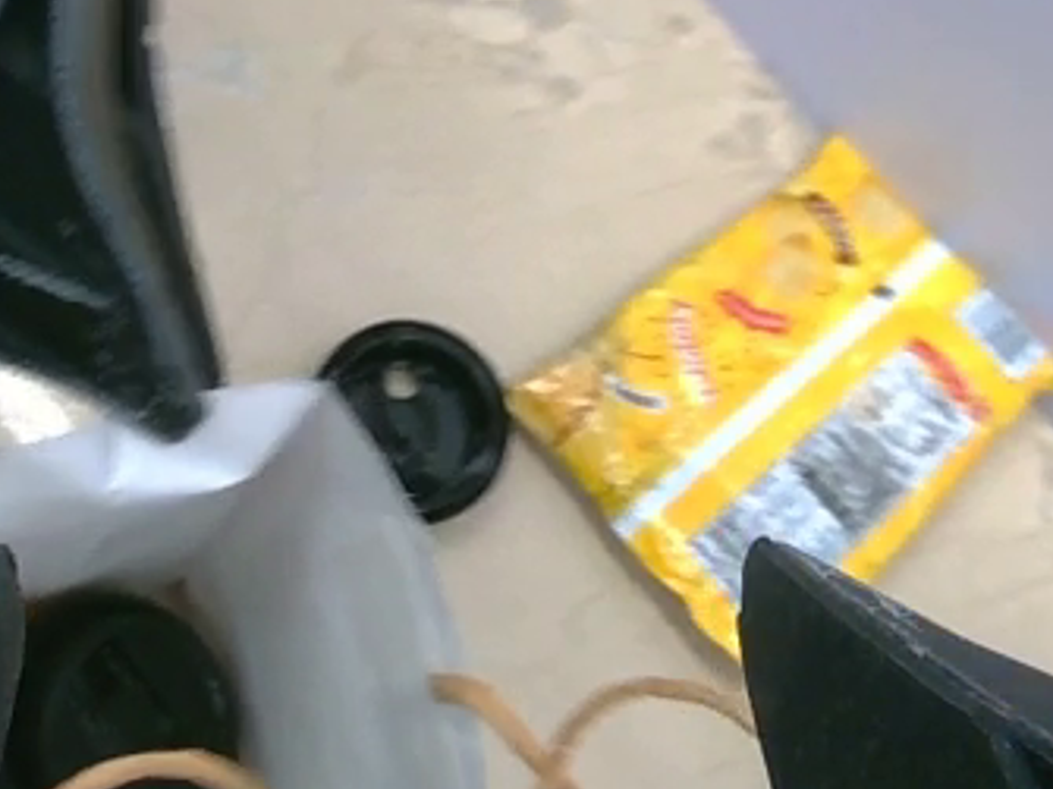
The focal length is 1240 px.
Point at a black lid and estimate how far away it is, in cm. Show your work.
Location: (422, 394)
Edges: (374, 328), (488, 486)
Size in pixels = sqrt((488 - 374)**2 + (486 - 328)**2) = 195 px
Physical size ~ 8.4 cm
Distance = focal length * physical size / size in pixels = 1240 * 8.4 / 195 = 53.4 cm
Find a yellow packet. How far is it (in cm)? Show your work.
Location: (815, 372)
Edges: (679, 266), (910, 532)
Size in pixels = sqrt((910 - 679)**2 + (532 - 266)**2) = 352 px
Physical size ~ 15.8 cm
Distance = focal length * physical size / size in pixels = 1240 * 15.8 / 352 = 55.7 cm
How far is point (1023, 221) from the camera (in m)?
0.571
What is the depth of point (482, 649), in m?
0.532
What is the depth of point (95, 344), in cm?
25.7
